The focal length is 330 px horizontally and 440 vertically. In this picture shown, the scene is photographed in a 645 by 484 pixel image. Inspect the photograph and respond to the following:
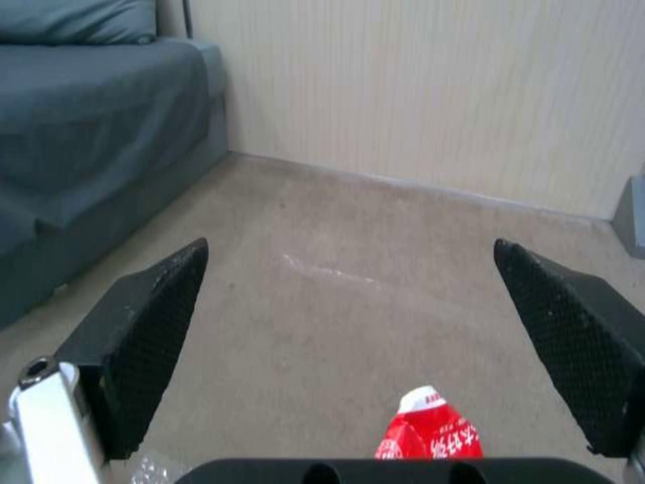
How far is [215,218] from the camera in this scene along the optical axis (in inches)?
35.60

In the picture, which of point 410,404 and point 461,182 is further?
point 461,182

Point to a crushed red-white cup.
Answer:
(430,429)

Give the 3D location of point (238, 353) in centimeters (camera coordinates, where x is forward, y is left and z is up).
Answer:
(58.3, 15.0, -15.0)

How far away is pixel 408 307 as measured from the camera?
2.205 ft

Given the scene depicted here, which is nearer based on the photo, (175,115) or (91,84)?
(91,84)

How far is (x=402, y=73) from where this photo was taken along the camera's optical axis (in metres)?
0.95

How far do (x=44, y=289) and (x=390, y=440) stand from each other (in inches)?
27.99

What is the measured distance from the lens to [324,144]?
111.1 centimetres

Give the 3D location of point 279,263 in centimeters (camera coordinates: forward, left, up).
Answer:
(77.4, 10.1, -4.0)

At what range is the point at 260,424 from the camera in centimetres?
48.6

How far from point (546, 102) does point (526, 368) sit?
59.9 centimetres

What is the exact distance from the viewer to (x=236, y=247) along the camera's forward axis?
2.669 ft

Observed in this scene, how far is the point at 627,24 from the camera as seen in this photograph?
0.77 m

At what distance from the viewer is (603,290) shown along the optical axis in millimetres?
86

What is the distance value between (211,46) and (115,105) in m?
0.41

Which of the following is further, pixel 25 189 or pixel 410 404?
pixel 25 189
